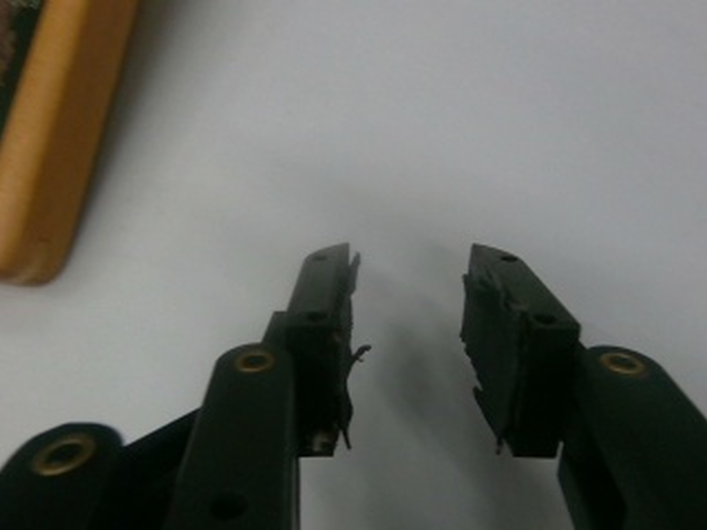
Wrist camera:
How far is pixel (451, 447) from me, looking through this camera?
Pixel (451, 447) sits about 11.6 centimeters away.
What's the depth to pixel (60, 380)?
Looks like 12.9 centimeters.
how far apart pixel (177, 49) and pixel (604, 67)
roughly 15.9 centimeters
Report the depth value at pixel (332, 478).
Estimated at 11.5 centimeters.
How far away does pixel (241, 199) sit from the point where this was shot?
Approximately 15.2 centimeters.
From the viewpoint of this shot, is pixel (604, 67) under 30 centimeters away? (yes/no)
Yes
